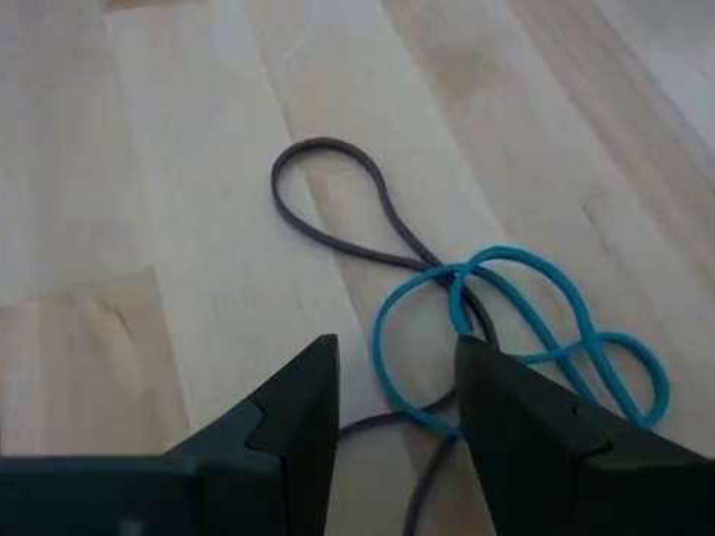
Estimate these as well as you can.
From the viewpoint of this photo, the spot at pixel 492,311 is 12 centimeters away.
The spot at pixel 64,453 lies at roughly 10 centimeters from the camera.
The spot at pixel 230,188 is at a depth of 13 centimeters.
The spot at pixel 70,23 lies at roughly 15 centimeters from the camera.
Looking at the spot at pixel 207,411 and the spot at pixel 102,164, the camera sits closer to the spot at pixel 207,411.
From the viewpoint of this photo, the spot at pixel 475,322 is 12 centimeters away.
